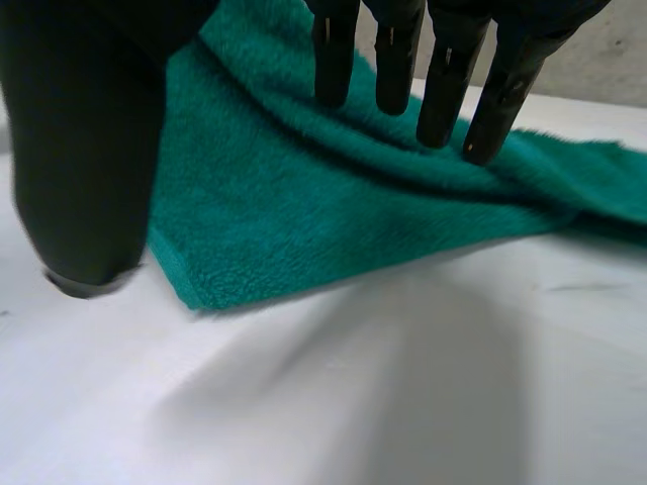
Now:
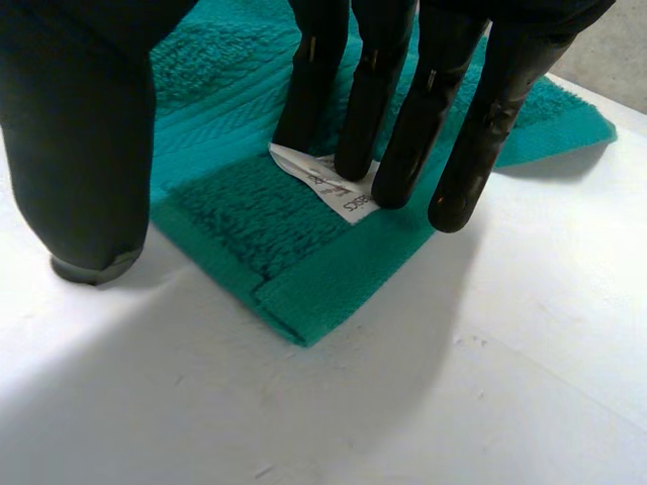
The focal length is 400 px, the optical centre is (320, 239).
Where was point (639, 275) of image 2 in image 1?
out of view
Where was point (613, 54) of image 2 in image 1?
out of view
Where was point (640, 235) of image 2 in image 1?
out of view
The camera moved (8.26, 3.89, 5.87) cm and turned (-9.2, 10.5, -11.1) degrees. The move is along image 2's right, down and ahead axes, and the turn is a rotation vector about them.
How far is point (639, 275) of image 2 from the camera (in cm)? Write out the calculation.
Same point in image 1: out of view, so can't triangulate
Estimated depth ≈ 16.9 cm
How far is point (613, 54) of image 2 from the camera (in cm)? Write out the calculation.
Same point in image 1: out of view, so can't triangulate
Estimated depth ≈ 48.7 cm
